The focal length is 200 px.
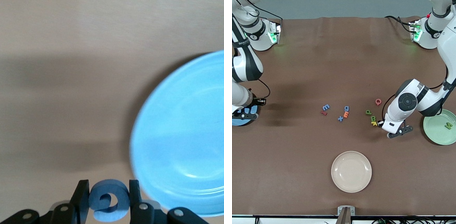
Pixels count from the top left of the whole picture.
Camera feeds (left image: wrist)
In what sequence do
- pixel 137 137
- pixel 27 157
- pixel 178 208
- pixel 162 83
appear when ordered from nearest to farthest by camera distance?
pixel 178 208 → pixel 162 83 → pixel 137 137 → pixel 27 157

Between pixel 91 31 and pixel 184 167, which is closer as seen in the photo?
pixel 91 31

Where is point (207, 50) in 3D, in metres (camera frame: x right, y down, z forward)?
(0.096, -0.061, 0.199)

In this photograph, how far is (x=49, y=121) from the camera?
0.717 feet

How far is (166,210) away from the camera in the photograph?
0.832 feet

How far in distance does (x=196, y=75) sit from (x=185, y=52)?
0.085ft

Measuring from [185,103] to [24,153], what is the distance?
18.6cm

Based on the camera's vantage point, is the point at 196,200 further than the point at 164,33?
Yes

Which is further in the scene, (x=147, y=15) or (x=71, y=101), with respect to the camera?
(x=71, y=101)

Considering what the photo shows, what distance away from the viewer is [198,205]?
243 millimetres

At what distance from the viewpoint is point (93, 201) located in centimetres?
14.2

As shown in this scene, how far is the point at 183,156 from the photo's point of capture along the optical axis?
231 millimetres

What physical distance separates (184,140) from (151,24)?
12.8cm

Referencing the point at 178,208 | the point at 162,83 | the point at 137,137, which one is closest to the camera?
the point at 178,208

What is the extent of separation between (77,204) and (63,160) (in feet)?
0.383

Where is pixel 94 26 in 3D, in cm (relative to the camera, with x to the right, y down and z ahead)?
(-1.6, -7.9, 19.0)

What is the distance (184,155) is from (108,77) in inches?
4.94

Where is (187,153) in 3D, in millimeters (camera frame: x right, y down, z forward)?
(88, 48, 230)

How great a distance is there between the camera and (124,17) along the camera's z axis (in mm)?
188

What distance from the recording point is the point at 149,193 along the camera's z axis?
0.225 metres

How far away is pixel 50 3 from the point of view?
18.3 centimetres

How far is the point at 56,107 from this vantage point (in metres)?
0.214

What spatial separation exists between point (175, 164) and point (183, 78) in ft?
0.332
